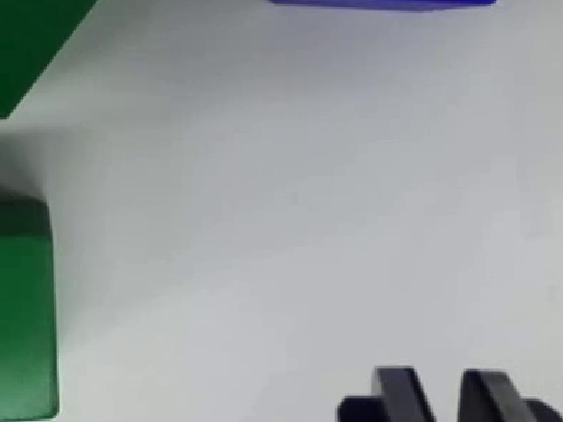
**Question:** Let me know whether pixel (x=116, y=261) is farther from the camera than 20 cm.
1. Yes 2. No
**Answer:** 1

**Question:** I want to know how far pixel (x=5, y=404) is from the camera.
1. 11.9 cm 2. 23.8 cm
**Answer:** 2

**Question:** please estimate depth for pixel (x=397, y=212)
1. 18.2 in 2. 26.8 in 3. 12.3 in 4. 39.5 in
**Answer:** 3

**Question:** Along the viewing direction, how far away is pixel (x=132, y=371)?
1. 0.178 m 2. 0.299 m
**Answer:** 2

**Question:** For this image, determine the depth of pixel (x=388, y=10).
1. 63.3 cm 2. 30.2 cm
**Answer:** 2

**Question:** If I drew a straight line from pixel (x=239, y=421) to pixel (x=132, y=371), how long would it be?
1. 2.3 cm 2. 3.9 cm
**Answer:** 2

